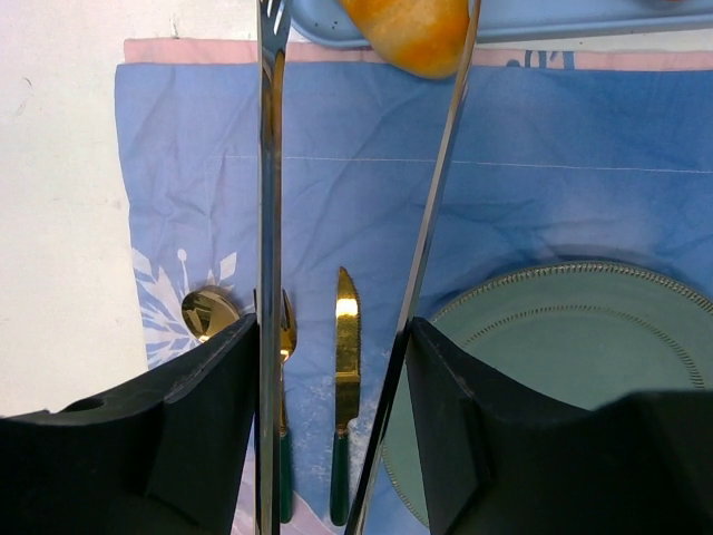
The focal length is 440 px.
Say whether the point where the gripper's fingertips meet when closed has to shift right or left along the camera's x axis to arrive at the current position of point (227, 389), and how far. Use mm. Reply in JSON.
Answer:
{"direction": "left", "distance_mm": 25}

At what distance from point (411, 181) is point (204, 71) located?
128 mm

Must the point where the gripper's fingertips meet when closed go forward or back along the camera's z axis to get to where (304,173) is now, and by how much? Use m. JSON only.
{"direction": "forward", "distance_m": 0.097}

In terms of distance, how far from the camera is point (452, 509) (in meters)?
0.08

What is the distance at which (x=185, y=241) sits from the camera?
26.7cm

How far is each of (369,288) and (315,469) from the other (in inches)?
5.74

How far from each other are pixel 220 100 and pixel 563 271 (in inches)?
8.25

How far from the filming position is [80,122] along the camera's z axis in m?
0.26

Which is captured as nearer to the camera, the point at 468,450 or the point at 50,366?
the point at 468,450

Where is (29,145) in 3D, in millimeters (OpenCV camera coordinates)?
(-197, -79, 263)

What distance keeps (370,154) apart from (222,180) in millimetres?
87

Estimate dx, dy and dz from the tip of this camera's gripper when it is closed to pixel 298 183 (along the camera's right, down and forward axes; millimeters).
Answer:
(-25, -69, 99)

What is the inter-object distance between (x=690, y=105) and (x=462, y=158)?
0.369ft

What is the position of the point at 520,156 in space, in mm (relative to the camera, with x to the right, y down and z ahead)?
(90, -63, 231)

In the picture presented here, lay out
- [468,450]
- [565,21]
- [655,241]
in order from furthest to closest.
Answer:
[655,241] → [565,21] → [468,450]

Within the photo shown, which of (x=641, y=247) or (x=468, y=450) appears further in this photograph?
(x=641, y=247)

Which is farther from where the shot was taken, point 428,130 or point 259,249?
point 259,249

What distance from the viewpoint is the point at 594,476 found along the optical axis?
41 millimetres

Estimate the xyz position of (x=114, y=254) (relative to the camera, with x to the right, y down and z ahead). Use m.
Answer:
(-0.153, -0.013, 0.279)

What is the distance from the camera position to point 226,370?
0.11 metres

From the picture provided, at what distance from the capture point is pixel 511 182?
0.23m

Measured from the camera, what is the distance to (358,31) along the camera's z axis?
0.722ft

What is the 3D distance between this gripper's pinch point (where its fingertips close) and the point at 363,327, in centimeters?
12.5

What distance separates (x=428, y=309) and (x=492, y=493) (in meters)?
0.20

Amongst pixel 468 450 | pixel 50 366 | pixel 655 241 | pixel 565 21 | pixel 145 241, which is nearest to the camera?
pixel 468 450

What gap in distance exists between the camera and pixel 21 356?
12.34 inches

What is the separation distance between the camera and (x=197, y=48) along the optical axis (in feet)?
0.77
